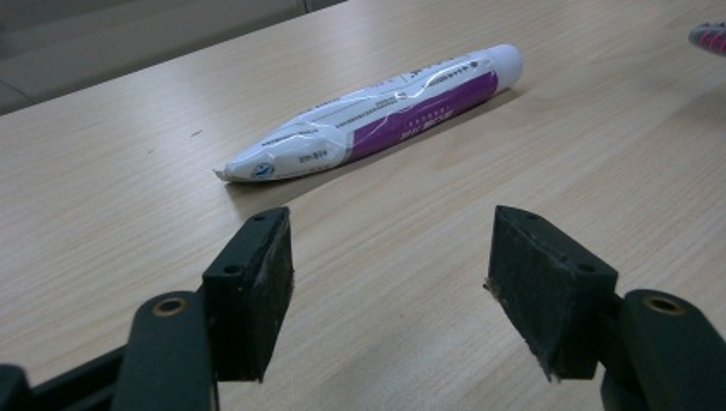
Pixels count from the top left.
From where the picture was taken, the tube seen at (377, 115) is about 20.6 centimetres away.
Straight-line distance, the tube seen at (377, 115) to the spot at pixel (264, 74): 17.4 centimetres.
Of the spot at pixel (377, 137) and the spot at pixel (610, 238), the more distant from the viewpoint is the spot at pixel (377, 137).
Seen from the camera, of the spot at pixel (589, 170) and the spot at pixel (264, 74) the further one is the spot at pixel (264, 74).
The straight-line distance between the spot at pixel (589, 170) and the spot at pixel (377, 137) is 10.8 centimetres.
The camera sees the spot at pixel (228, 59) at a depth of 37.9 centimetres.
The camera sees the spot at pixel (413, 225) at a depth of 17.0 centimetres.
